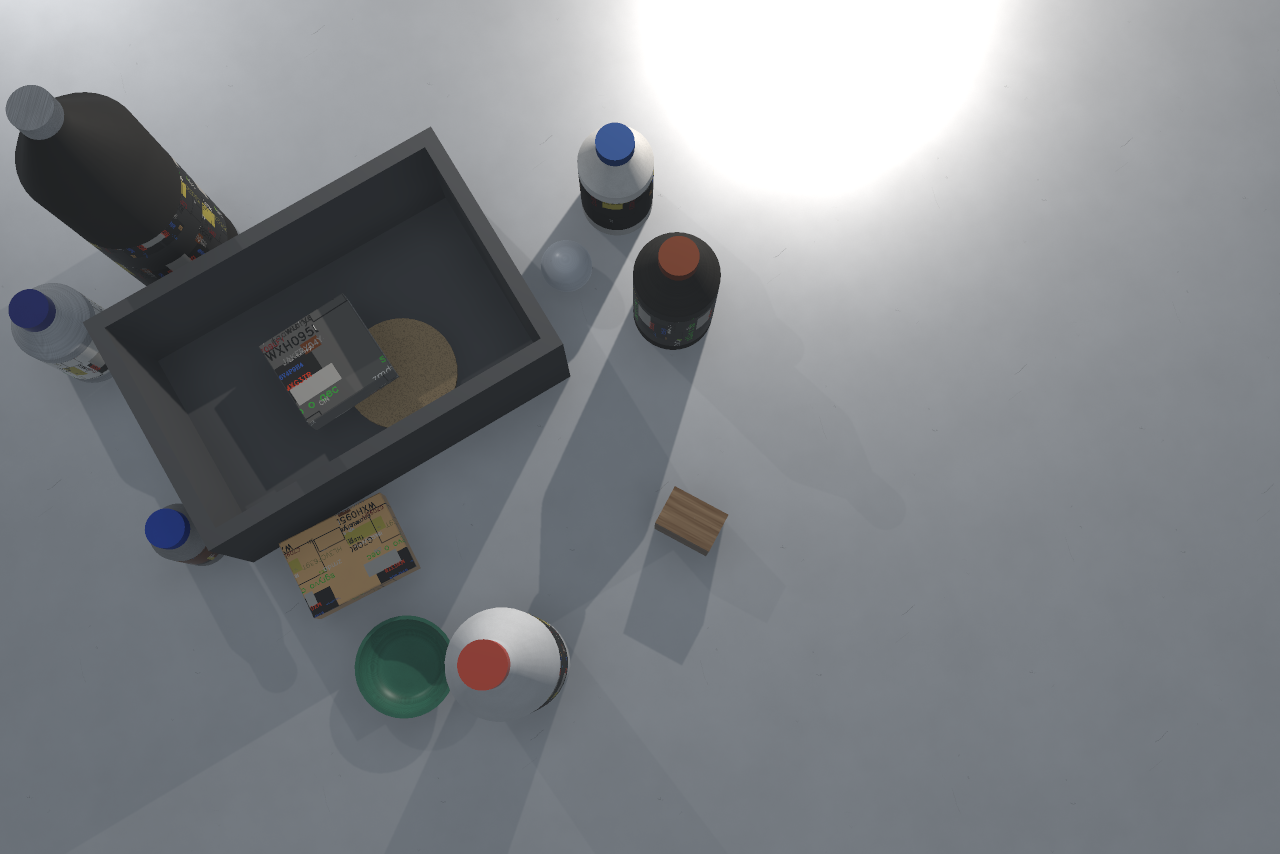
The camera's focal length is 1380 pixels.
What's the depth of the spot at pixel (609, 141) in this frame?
103.8 cm
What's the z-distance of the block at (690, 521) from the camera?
108.0 cm
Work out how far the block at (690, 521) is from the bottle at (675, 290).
18.5 cm
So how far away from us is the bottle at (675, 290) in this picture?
102.2 cm
